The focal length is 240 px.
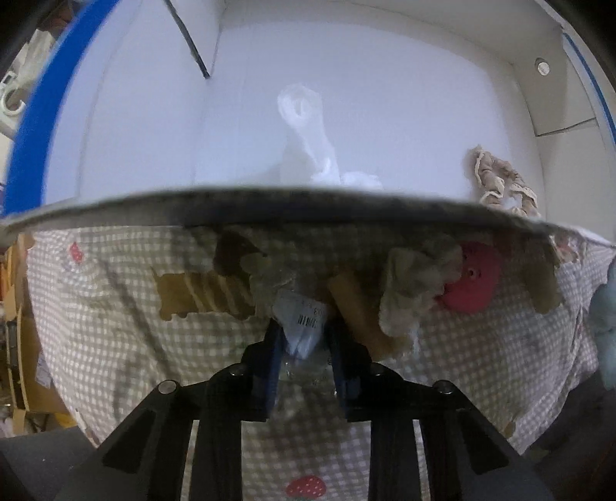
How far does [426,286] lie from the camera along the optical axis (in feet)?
0.333

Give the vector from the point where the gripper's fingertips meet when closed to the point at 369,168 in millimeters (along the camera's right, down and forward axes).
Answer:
(39, -91, 0)

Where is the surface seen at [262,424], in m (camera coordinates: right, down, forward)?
(-0.021, 0.081, 0.097)

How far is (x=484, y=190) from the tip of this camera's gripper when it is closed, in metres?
0.160

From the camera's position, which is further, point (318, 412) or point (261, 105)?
point (261, 105)

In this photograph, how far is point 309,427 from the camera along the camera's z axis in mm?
99

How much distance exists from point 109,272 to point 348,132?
17.7cm

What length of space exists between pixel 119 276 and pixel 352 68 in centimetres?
21.0

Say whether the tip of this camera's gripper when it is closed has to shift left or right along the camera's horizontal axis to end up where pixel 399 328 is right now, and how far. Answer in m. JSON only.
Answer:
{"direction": "right", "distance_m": 0.042}

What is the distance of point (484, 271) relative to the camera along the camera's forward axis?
0.331 feet

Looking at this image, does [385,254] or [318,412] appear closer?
[318,412]

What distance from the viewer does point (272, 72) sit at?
0.123 metres

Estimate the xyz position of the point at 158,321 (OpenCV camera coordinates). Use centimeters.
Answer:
(-8.5, 3.4, 11.5)

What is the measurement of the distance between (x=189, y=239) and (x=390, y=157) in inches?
5.08

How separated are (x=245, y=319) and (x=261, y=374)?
0.043 meters

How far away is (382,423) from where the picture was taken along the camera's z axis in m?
0.054

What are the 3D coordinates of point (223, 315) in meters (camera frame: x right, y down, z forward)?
(-0.042, 0.027, 0.115)

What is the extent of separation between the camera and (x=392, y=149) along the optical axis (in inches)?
5.14

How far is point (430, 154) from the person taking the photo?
13.2cm

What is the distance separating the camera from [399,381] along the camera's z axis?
71 millimetres

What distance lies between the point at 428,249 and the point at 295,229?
6.9cm

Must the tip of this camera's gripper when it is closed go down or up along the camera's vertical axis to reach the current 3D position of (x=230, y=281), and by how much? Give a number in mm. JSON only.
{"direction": "up", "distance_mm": 25}

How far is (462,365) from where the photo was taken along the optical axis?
11.3 cm

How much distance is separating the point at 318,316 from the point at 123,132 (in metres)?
0.198
